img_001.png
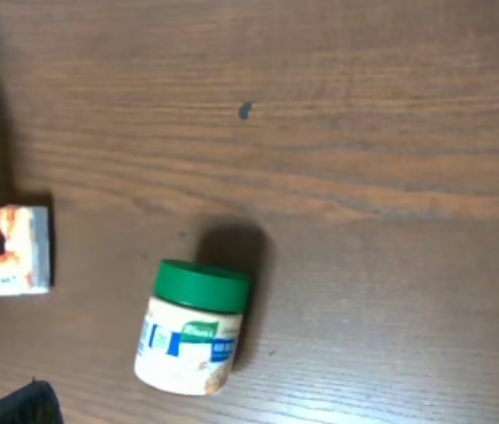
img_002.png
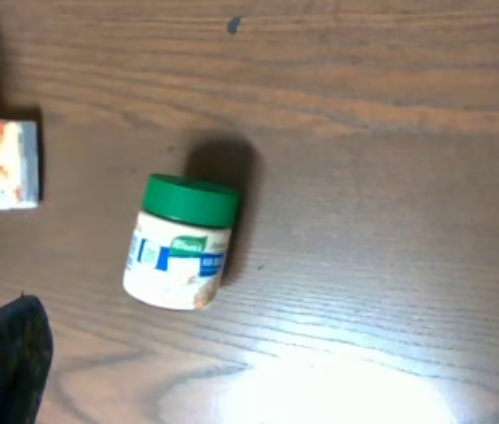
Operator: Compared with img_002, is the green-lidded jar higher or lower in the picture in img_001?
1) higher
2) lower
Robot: 2)
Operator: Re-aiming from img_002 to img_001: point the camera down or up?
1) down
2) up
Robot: 2)
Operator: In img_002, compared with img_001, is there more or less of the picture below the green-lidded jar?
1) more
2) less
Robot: 1)
